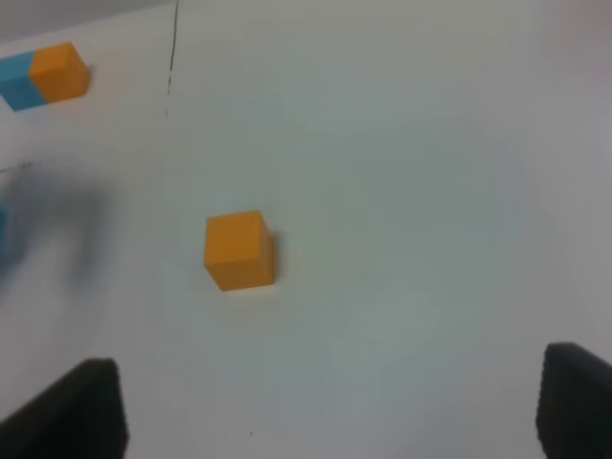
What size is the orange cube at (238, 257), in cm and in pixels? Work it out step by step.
Actual size ≈ 4.8 cm
Edge pixels: (233, 214), (243, 288)
Size in pixels = √((243 - 233)² + (288 - 214)²) = 75 px
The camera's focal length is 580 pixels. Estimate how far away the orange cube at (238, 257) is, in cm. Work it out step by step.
Distance = focal length · actual size / size in pixels = 580 · 4.8 / 75 = 37.1 cm
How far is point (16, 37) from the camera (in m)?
0.595
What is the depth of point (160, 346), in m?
0.356
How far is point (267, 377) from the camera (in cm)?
33.3
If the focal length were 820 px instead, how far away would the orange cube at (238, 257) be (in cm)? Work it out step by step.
Distance = focal length · actual size / size in pixels = 820 · 4.8 / 75 = 52.5 cm
